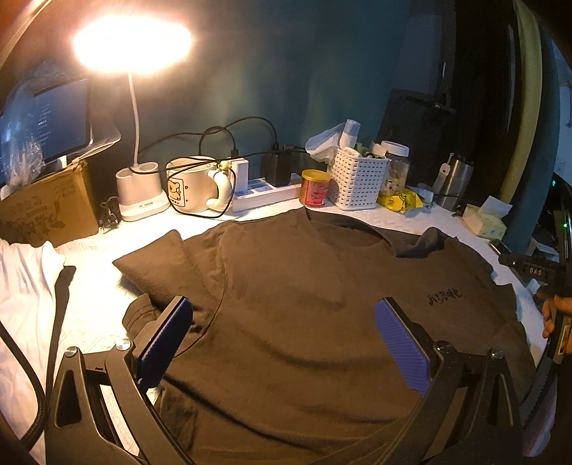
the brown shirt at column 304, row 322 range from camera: 21 cm
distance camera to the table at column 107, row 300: 19 cm
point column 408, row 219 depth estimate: 42 cm
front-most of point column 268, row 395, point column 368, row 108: Point column 268, row 395
